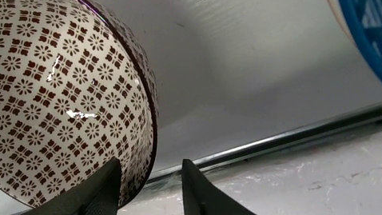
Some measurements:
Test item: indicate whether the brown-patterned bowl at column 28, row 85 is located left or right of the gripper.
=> left
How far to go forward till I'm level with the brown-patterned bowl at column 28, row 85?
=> 0.052 meters
